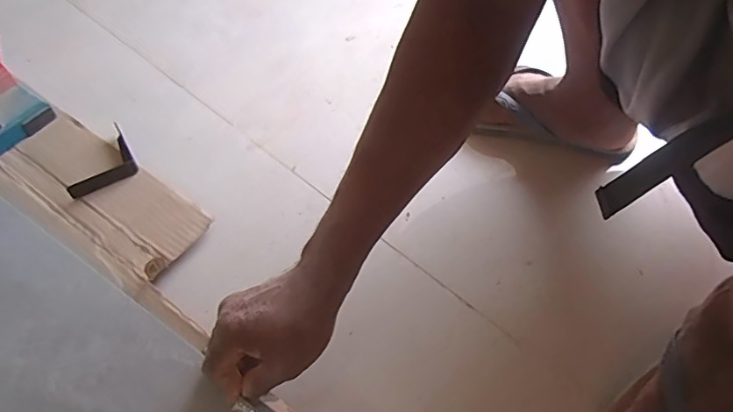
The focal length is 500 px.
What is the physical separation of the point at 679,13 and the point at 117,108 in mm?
594

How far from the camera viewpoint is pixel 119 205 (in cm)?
54.7

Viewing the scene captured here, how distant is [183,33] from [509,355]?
1.996ft

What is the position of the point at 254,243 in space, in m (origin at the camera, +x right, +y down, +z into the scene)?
(-0.118, 0.039, 0.533)

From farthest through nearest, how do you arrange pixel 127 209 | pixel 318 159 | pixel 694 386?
pixel 318 159, pixel 127 209, pixel 694 386

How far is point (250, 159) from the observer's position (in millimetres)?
593

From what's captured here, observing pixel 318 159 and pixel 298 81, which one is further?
pixel 298 81

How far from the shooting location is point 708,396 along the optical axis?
1.375 ft

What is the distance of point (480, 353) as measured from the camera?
47.9cm

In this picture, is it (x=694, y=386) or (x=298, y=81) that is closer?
(x=694, y=386)

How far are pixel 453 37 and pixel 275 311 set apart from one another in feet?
0.755

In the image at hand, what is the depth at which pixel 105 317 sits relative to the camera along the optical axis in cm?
44.6

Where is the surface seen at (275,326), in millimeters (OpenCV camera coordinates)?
(-67, 89, 371)

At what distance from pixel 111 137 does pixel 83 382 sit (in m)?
0.306

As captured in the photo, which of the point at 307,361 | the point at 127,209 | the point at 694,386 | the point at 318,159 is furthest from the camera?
the point at 318,159

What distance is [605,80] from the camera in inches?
15.55

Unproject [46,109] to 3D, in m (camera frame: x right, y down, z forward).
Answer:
(-0.384, -0.116, 0.602)

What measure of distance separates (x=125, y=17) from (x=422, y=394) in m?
0.653

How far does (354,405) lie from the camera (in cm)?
45.1

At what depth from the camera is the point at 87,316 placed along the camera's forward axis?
446mm

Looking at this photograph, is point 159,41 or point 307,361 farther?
point 159,41

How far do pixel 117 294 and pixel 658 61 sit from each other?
0.484 meters

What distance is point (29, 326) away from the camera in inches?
17.21
